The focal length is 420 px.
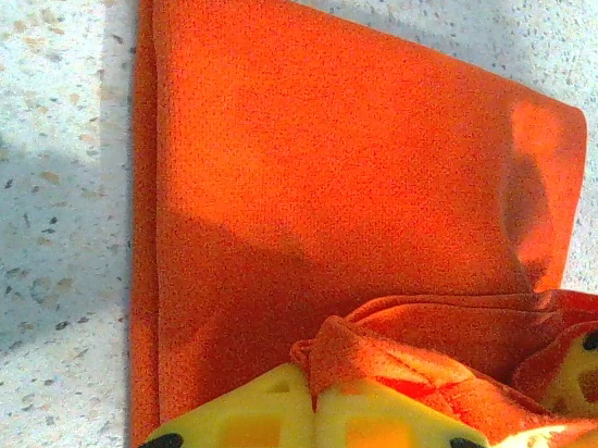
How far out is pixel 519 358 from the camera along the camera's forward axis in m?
0.167

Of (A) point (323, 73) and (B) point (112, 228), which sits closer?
(B) point (112, 228)

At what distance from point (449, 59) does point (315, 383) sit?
141 mm

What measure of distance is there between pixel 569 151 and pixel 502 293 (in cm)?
11.0

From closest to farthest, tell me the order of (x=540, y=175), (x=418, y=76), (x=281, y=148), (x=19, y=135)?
(x=19, y=135) < (x=281, y=148) < (x=418, y=76) < (x=540, y=175)

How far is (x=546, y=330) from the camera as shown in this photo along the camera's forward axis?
174 millimetres

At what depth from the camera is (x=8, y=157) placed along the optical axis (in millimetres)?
97

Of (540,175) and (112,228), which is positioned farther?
(540,175)

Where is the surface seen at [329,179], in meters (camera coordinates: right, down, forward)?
(0.010, -0.014, 0.138)

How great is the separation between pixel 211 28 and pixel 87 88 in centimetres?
3.6

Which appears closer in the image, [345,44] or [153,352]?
[153,352]

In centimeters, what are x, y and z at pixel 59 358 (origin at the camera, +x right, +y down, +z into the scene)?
(-6.0, 3.4, 10.5)

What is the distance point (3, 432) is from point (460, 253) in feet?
0.505

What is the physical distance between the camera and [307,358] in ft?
0.281

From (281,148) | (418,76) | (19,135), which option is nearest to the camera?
(19,135)

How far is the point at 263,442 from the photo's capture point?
7.1 cm

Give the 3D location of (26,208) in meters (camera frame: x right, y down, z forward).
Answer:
(-0.064, -0.004, 0.100)

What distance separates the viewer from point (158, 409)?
11.6 centimetres

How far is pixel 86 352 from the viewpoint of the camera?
0.357 ft

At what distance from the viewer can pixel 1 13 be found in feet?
0.312

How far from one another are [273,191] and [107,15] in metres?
0.062

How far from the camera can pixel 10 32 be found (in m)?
0.096

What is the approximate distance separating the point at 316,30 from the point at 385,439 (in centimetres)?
11.6
